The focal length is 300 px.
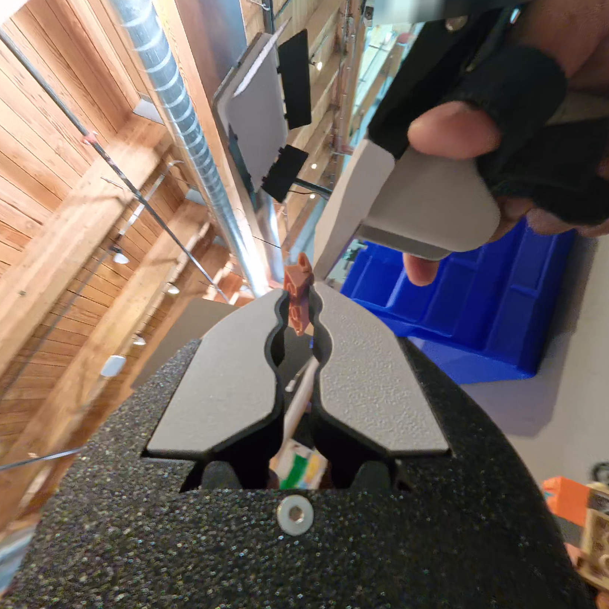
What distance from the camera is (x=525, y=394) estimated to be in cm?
24.1

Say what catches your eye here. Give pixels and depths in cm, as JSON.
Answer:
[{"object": "black fingerless glove", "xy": [521, 108], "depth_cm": 9.2}, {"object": "grey table", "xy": [560, 371], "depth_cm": 22.1}]

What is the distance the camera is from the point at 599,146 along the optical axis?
9.8cm

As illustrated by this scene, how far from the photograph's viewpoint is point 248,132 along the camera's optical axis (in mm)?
678

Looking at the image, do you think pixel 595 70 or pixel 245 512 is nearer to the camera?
pixel 245 512

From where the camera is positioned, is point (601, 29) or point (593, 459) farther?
point (593, 459)

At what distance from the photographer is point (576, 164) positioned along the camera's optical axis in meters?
0.100

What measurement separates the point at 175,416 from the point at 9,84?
290.3 centimetres

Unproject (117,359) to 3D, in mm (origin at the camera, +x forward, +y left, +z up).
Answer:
(3303, 2125, -635)

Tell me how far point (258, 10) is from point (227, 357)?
467.8 cm

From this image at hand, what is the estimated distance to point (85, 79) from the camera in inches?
88.48

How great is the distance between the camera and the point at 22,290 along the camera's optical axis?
2232 millimetres

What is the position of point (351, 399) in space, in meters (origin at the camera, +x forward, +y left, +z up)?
(0.074, -0.011, -0.024)

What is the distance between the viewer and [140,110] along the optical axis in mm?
2695

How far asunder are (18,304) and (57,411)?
1.581 meters

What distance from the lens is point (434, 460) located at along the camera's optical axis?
0.203 ft

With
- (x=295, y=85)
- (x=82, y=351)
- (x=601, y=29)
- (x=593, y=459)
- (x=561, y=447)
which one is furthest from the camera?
(x=82, y=351)

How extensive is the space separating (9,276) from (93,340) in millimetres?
1279
